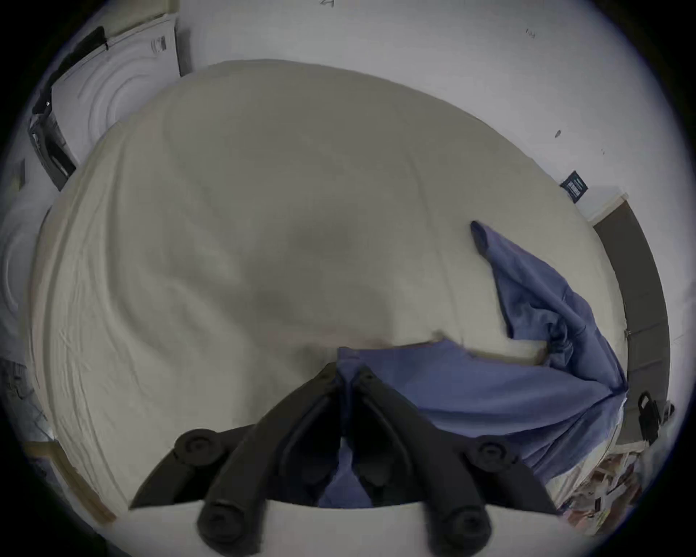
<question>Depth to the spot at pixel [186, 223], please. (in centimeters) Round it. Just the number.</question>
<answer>14</answer>
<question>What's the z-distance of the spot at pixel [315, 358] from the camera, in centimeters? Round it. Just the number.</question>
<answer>12</answer>
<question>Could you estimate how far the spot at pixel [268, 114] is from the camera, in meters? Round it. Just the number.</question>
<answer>0.22</answer>
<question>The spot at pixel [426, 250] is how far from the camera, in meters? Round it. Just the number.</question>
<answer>0.17</answer>
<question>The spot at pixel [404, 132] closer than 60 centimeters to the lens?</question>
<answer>yes</answer>
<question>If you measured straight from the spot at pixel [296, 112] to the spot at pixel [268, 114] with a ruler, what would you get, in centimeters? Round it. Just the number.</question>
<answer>4</answer>
